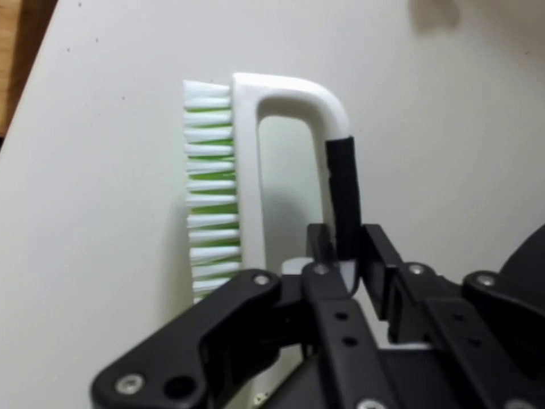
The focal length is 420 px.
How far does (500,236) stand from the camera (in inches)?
7.99

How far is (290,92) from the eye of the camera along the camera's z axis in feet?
0.500

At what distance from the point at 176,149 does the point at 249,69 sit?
5.0cm

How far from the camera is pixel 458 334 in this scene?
0.091 m

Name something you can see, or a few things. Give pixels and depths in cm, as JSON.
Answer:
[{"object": "white brush", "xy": [247, 171], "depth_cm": 15.0}]

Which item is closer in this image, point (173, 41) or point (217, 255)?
point (217, 255)

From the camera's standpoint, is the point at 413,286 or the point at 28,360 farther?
the point at 28,360

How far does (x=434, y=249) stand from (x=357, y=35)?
0.107 metres

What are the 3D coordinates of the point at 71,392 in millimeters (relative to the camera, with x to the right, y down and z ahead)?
(-97, 91, 200)

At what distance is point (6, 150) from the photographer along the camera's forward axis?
19.0cm

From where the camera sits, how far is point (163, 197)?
195 millimetres

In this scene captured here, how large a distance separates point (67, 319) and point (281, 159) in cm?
12.7

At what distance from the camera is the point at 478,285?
4.63 inches

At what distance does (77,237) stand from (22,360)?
66mm

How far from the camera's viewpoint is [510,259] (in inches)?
7.87

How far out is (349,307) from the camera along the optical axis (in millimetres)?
101

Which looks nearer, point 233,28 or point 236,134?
point 236,134

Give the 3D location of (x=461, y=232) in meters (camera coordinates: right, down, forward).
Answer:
(0.091, 0.014, 0.202)
